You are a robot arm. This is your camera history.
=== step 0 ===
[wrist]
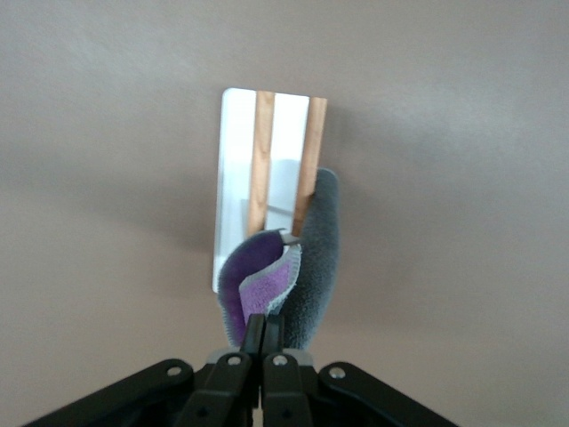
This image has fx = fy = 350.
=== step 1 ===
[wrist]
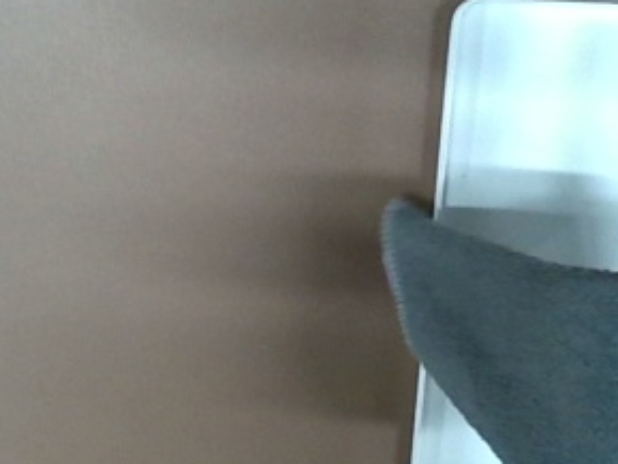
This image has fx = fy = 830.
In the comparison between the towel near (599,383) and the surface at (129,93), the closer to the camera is the towel near (599,383).
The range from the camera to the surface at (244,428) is 0.40 m.
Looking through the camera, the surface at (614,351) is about 0.26 m away.
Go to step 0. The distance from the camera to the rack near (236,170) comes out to 0.38 m.
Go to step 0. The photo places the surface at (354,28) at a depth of 0.35 m.
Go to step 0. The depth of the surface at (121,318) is 0.43 m.
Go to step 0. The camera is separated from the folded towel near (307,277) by 0.18 m.
